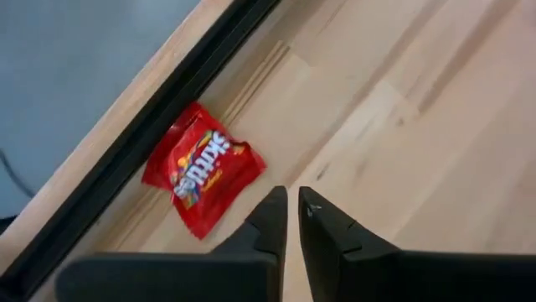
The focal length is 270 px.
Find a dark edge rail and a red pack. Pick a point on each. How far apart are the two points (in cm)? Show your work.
Dark edge rail: at (182, 87), depth: about 18.8 cm
Red pack: at (203, 166), depth: about 18.7 cm
Difference in the image plane: about 5.7 cm
Depth difference = 18.8 - 18.7 = 0.1 cm
Straight-line distance = sqrt(difference in the image plane^2 + depth difference^2) = sqrt(5.7^2 + 0.1^2) = 5.7 cm
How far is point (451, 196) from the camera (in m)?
0.211
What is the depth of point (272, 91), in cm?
20.3
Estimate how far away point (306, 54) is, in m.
0.204
